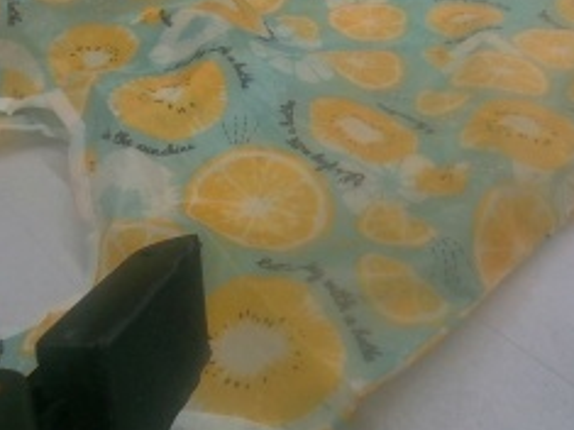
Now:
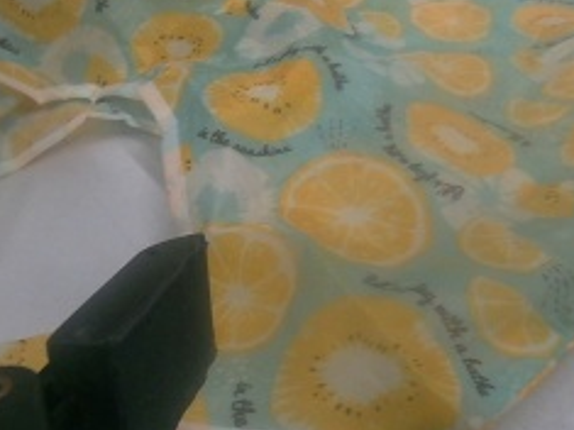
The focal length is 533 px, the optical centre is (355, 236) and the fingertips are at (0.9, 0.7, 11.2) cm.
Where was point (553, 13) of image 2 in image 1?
[465, 11]
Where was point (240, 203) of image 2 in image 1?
[144, 200]
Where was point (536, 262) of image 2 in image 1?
[426, 237]
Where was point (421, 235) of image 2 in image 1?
[321, 221]
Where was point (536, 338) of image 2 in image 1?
[426, 307]
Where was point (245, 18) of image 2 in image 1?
[159, 26]
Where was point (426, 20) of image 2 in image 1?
[343, 22]
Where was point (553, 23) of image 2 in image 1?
[464, 20]
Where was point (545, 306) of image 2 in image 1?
[435, 277]
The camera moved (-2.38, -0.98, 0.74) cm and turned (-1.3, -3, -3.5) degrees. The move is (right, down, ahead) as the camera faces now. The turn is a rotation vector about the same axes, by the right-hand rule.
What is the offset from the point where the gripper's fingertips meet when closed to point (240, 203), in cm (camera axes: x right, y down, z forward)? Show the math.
Same point in image 1: (144, 200)
Lens distortion: small
With the camera's turn undone = (144, 200) rotated by (1.3, 3, 3.5) degrees = (178, 177)
Disparity in x = 178 - 240 = -62 px
Pixels from centre = 178 - 355 = -177 px
Depth = (focal length * move right - pixels from centre * move ahead) / disparity = (533 * (-2.38) - (-177) * 0.74) / (-62) = (-1268.54 - (-130.98)) / (-62) = -1137.56 / (-62) = 18.3 cm
Right of the camera = (x - centre x) * depth / focal length = (240 - 355) * 18.3 / 533 = -3.9 cm
Down from the camera = (y - centre y) * depth / focal length = (203 - 236) * 18.3 / 533 = -1.1 cm
From the fingertips = (right, down, depth) - fingertips = (-3.9, -1.1, 18.3) - (0.9, 0.7, 11.2) = (-4.8, -1.8, 7.1) cm
Would the fingertips close on that exact spot? no
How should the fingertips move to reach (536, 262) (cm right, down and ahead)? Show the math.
Same point in image 1: (426, 237)
Lens distortion: small
With the camera's turn undone = (426, 237) rotated by (1.3, 3, 3.5) degrees = (455, 230)
Disparity in x = 455 - 536 = -81 px
Pixels from centre = 455 - 355 = 100 px
Depth = (focal length * move right - pixels from centre * move ahead) / disparity = (533 * (-2.38) - 100 * 0.74) / (-81) = (-1268.54 - 74) / (-81) = -1342.54 / (-81) = 16.6 cm
Right of the camera = (x - centre x) * depth / focal length = (536 - 355) * 16.6 / 533 = 5.6 cm
Down from the camera = (y - centre y) * depth / focal length = (262 - 236) * 16.6 / 533 = 0.8 cm
From the fingertips = (right, down, depth) - fingertips = (5.6, 0.8, 16.6) - (0.9, 0.7, 11.2) = (4.7, 0.1, 5.4) cm
Would the fingertips close on that exact spot? no
